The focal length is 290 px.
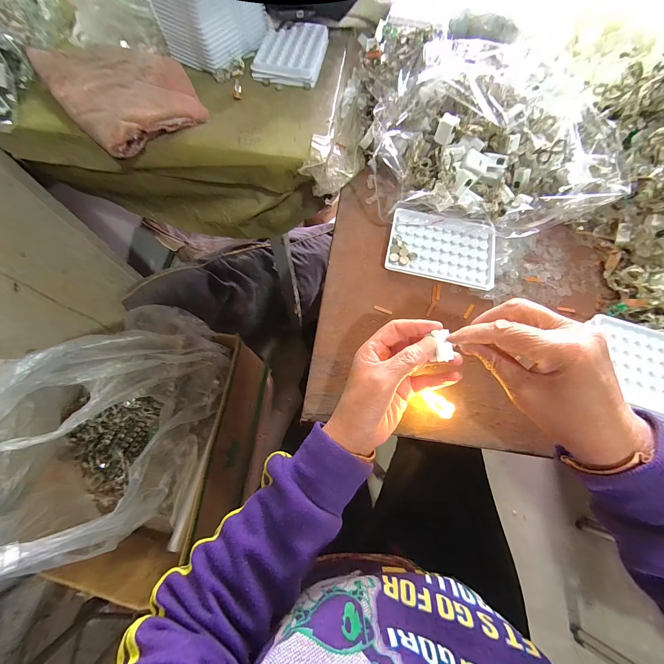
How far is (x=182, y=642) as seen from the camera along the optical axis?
193mm

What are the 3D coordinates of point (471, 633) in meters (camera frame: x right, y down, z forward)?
(0.107, 0.231, 0.224)

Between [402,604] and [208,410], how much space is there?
42.5cm

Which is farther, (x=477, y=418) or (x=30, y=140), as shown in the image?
(x=30, y=140)

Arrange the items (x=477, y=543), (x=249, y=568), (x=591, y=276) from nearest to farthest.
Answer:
(x=249, y=568)
(x=591, y=276)
(x=477, y=543)

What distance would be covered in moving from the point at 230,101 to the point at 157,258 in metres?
0.77

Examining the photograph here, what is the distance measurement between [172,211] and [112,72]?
0.18 m

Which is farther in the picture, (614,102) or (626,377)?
(614,102)

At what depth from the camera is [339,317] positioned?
33.5 cm

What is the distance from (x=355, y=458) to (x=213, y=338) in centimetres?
44.1

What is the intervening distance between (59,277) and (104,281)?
9.4 cm

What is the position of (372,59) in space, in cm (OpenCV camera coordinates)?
(5.8, -39.0, 41.9)

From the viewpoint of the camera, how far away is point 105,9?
40.8 centimetres

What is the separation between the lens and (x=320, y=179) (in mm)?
384

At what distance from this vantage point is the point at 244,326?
0.83 metres

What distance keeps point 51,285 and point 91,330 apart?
0.11 metres

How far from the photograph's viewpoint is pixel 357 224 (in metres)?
0.39

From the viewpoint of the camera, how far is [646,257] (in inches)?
14.22

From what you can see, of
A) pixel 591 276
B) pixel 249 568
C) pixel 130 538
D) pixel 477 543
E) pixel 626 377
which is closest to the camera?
pixel 249 568

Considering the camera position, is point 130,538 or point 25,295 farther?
point 130,538

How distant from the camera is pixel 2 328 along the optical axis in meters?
0.42

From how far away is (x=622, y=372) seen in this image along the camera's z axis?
297 mm

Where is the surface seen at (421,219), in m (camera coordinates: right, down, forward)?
(0.116, -0.146, 0.381)
